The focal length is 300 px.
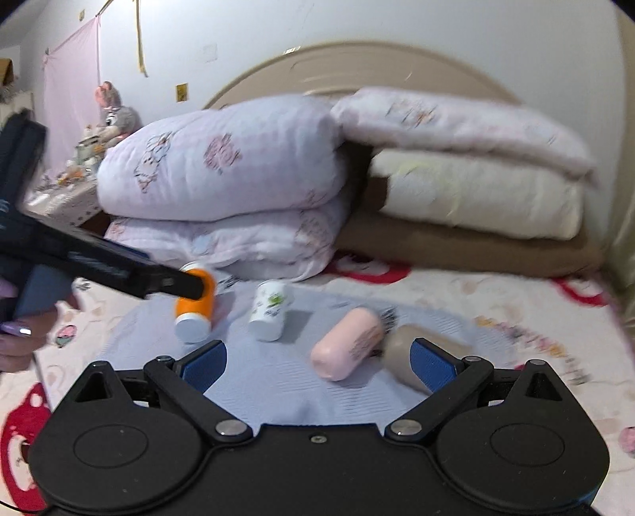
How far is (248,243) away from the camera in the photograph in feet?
1.87

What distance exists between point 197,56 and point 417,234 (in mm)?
1169

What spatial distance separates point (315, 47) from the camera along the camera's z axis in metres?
0.76

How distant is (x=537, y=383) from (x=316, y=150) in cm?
47.7

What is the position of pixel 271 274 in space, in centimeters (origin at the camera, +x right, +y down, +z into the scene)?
(-9.8, -0.1, 59.9)

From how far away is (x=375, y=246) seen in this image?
24.31 inches

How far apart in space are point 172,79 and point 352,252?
3.851 ft

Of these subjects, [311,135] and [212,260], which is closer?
[311,135]

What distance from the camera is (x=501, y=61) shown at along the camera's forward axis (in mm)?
616

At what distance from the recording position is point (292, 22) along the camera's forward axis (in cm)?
76.4

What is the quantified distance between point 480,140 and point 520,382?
0.55 metres

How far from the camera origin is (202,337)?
44.8 centimetres

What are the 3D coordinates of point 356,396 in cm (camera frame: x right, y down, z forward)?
(4.8, 15.9, 36.1)

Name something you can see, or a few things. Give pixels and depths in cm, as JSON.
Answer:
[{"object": "headboard", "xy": [357, 68], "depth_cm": 76.7}]

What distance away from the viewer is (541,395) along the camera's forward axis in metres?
0.07

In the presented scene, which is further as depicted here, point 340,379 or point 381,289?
point 381,289

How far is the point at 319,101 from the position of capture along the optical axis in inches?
21.85

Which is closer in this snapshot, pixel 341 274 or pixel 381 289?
pixel 381 289
